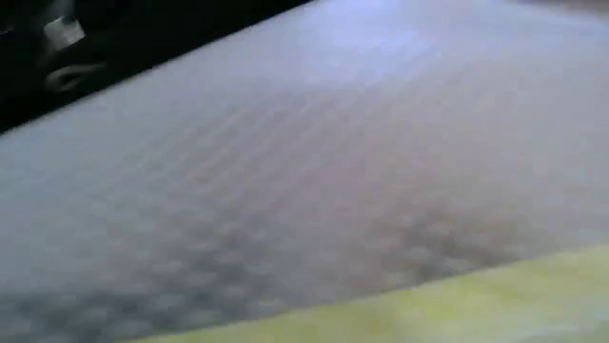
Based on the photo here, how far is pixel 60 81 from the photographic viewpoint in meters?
0.204

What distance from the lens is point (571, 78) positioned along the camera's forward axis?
0.430 ft

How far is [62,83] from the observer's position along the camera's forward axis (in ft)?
0.671

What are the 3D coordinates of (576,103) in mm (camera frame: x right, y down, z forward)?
(112, -28, 126)

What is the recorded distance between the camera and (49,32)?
211 mm

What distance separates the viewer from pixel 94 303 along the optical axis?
0.111 feet

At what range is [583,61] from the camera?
0.132 meters

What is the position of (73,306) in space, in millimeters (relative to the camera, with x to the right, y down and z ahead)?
(-26, 15, 34)

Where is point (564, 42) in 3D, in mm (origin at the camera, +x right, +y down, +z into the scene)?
(118, -59, 139)

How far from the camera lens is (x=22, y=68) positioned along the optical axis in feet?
0.678

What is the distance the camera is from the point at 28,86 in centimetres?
20.3

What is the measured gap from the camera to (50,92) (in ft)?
0.669
